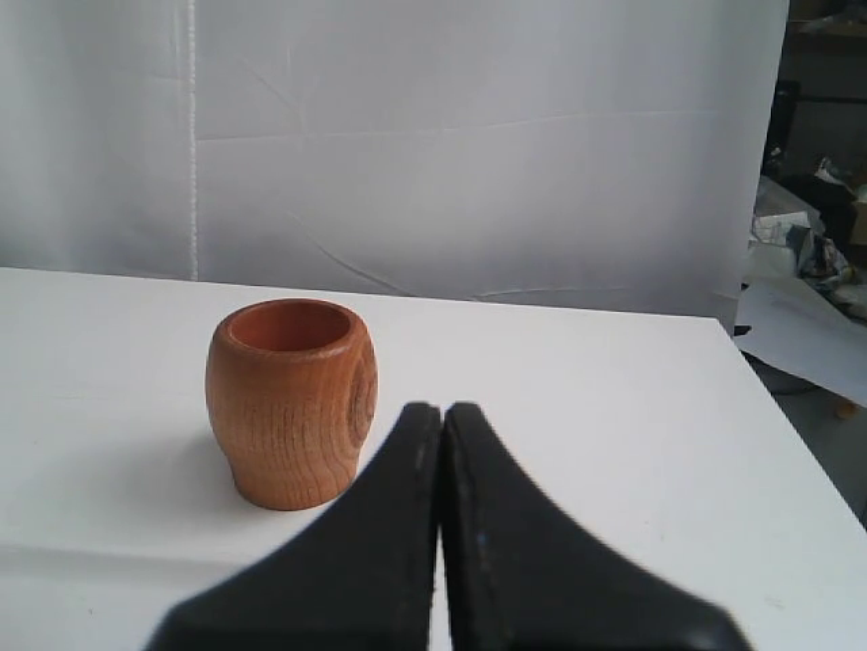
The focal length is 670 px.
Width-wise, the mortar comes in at 10 cm.
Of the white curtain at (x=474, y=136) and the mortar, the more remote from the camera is the white curtain.
